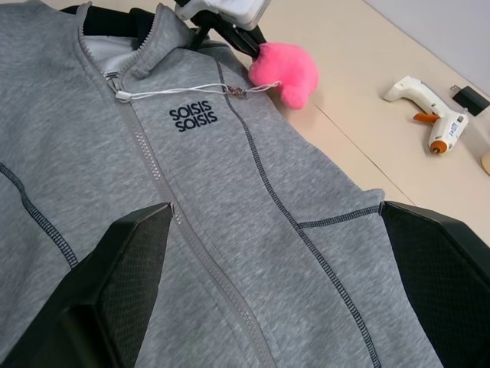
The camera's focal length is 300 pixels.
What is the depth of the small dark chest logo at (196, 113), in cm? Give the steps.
Physical span ≈ 3.9 cm
Edges: (175, 121), (211, 109)
Apparent span = √((211 − 175)² + (121 − 109)²) = 38 px
Distance = focal length × physical span / apparent span = 300 × 3.9 / 38 = 30.8 cm
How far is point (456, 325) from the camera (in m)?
0.066
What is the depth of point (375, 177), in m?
0.364
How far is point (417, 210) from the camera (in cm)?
8.7
